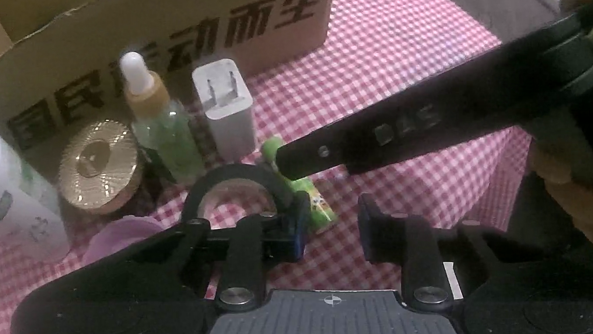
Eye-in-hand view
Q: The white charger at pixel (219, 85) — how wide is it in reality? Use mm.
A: 27 mm.
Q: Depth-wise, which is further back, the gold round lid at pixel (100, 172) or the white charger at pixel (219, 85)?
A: The white charger.
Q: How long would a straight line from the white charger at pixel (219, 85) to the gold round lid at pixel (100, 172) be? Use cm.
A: 8.5 cm.
